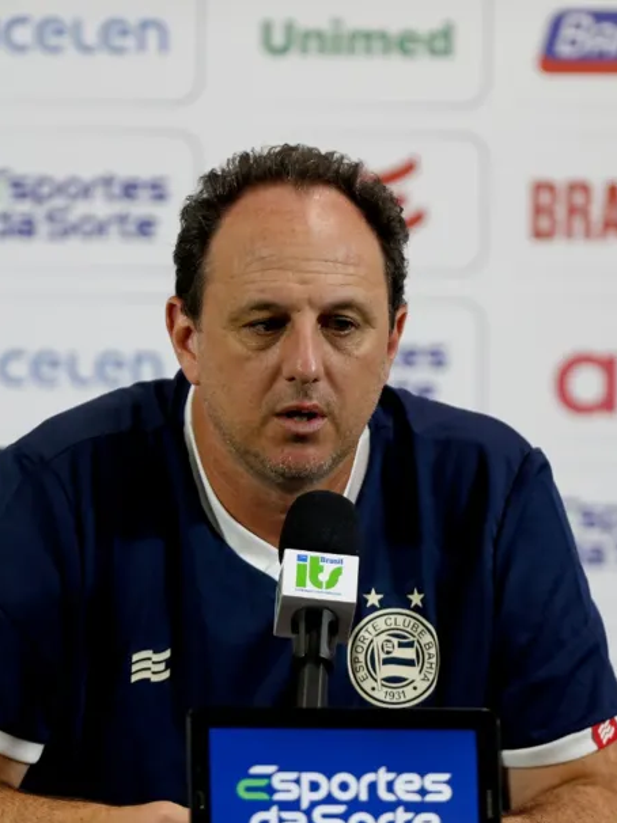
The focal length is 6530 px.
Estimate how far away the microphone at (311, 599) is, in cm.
414.1
